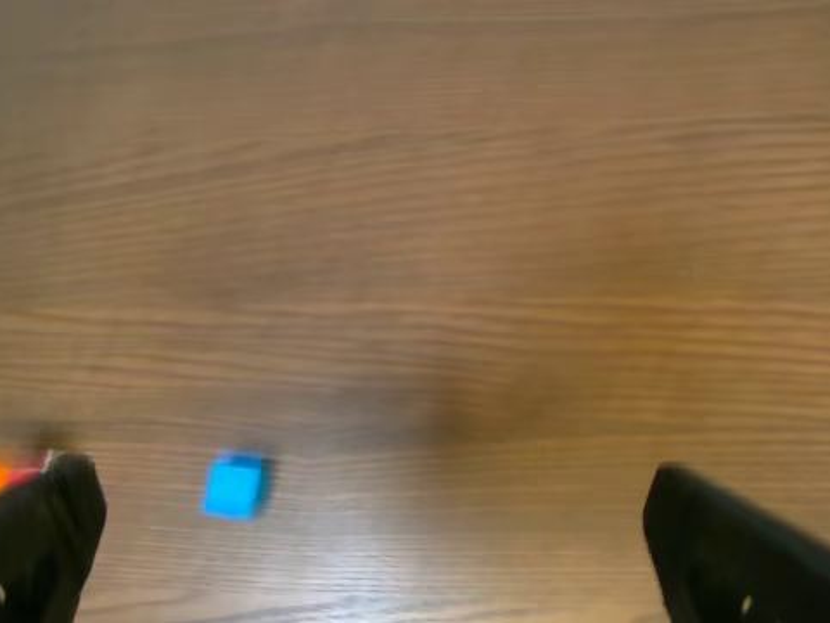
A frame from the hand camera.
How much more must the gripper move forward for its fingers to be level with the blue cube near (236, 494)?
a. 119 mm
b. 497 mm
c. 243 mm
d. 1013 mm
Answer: a.
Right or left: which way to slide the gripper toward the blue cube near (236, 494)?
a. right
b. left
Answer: b.
